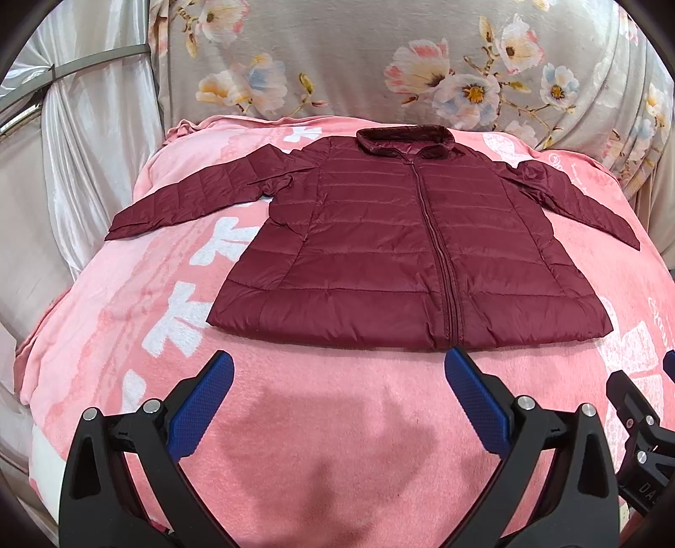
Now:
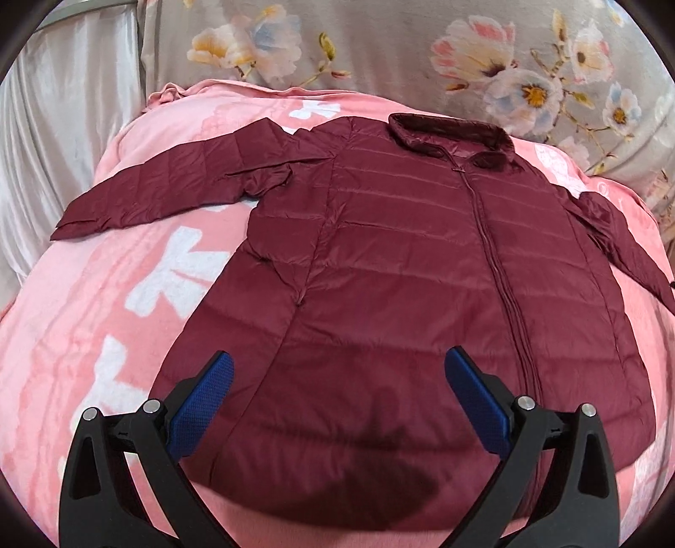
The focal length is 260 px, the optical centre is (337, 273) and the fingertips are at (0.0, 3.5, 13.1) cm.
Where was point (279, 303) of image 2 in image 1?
[294, 241]
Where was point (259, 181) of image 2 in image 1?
[271, 186]
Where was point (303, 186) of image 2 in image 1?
[301, 186]
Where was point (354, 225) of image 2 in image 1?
[334, 203]
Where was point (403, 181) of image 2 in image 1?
[367, 176]
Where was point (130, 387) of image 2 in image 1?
[200, 302]
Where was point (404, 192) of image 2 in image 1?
[367, 181]
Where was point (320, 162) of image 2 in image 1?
[310, 170]
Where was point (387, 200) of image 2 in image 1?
[355, 187]
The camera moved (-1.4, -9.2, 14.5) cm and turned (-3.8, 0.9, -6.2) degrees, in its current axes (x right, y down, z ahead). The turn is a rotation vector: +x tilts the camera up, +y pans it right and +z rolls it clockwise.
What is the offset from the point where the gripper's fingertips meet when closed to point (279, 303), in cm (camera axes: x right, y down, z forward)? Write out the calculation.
Match in image 1: (294, 241)
Lens distortion: small
Corrected for the turn = (294, 241) rotated by (3.8, -0.9, 6.2) degrees = (294, 218)
Shift in y = 218 - 303 = -85 px
Pixels from centre = 218 - 273 = -55 px
Depth = (focal length * move down - pixels from centre * move ahead) / shift = (260 * (-9.2) - (-55) * 14.5) / (-85) = (-2392 - (-797.5)) / (-85) = -1594.5 / (-85) = 18.8 cm
Right of the camera = (x - centre x) * depth / focal length = (279 - 337) * 18.8 / 260 = -4.2 cm
Down from the camera = (y - centre y) * depth / focal length = (303 - 273) * 18.8 / 260 = 2.2 cm
From the fingertips = (right, down, depth) - fingertips = (-4.2, 2.2, 18.8) - (0.0, 3.5, 13.1) = (-4.2, -1.3, 5.7) cm
Between the fingers? no
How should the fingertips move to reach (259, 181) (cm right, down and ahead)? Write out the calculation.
Match in image 1: (271, 186)
Lens distortion: too large to triangulate
Depth ≈ 29.3 cm
Right of the camera ≈ -9.5 cm
Down from the camera ≈ -11.2 cm
From the fingertips = (right, down, depth) - fingertips = (-9.5, -11.2, 29.3) - (0.0, 3.5, 13.1) = (-9.5, -14.7, 16.2) cm
Between the fingers? no
